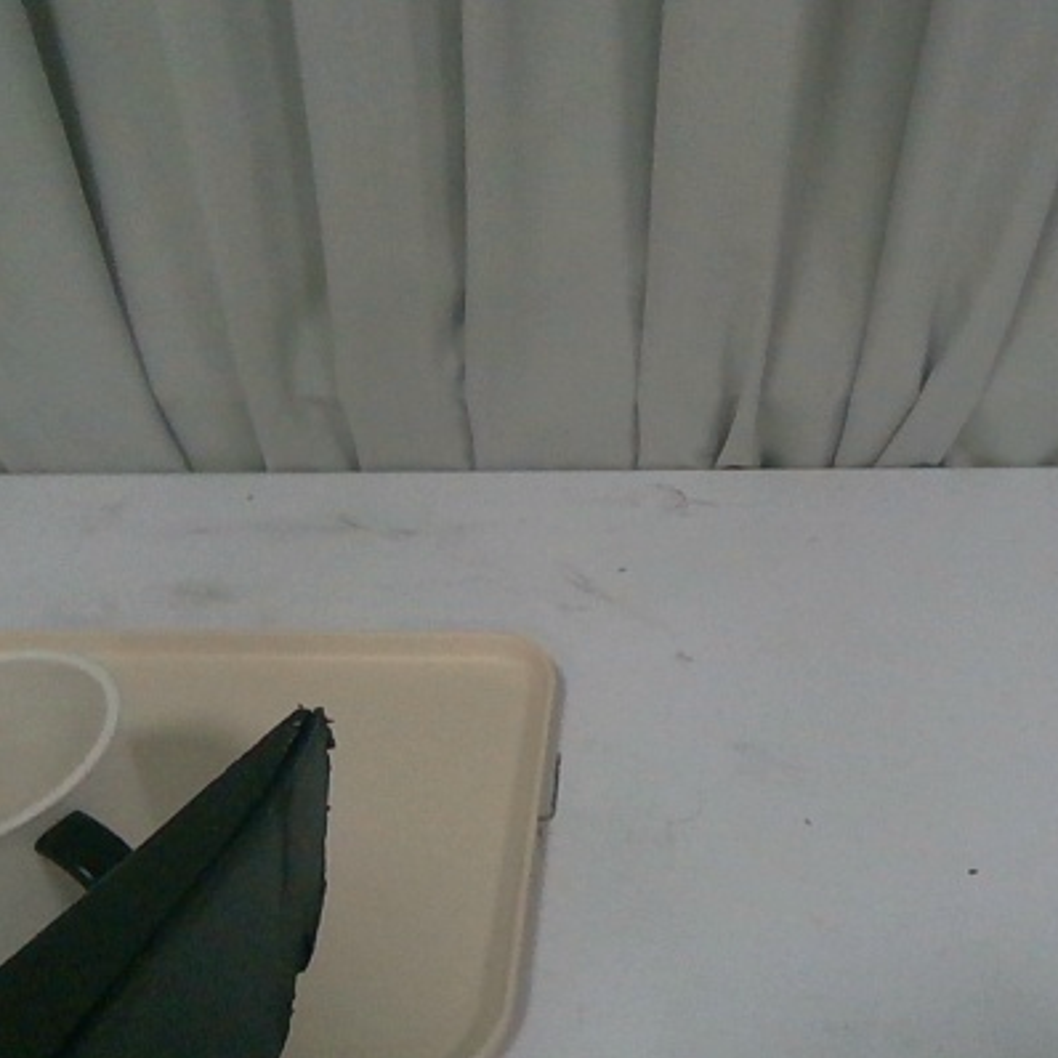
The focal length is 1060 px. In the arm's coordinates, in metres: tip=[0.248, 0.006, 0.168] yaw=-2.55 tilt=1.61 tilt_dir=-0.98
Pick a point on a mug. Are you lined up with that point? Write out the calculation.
Mug: at (14, 849)
Going straight down, the gripper lands: below the image
Gap right in the image ≈ -0.183 m
Gap up in the image ≈ 0.133 m
Image right, in the arm's axes = (cos(yaw), sin(yaw)) = (cos(-2.55), sin(-2.55)) = (-0.830, -0.558)
Image up, in the arm's axes = (-sin(yaw), cos(yaw)) = (0.558, -0.830)
Move = gap right × image right + gap up × image up = -0.183 × (-0.830, -0.558) + 0.133 × (0.558, -0.830) = (0.226, -0.008) m
New position = tip + move = (0.248, 0.006) + (0.226, -0.008) = (0.474, -0.002) m
Distance to move = √(0.226² + (-0.008)²) = 0.226 m
Lined up (within 0.02 m)? 0.226 ≥ 0.02, so no
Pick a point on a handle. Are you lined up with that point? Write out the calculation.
Handle: at (81, 844)
Going straight down, the gripper lands: below the image
Gap right in the image ≈ -0.166 m
Gap up in the image ≈ 0.136 m
Image right, in the arm's axes = (cos(yaw), sin(yaw)) = (cos(-2.55), sin(-2.55)) = (-0.830, -0.558)
Image up, in the arm's axes = (-sin(yaw), cos(yaw)) = (0.558, -0.830)
Move = gap right × image right + gap up × image up = -0.166 × (-0.830, -0.558) + 0.136 × (0.558, -0.830) = (0.214, -0.020) m
New position = tip + move = (0.248, 0.006) + (0.214, -0.020) = (0.462, -0.014) m
Distance to move = √(0.214² + (-0.020)²) = 0.215 m
Lined up (within 0.02 m)? 0.215 ≥ 0.02, so no
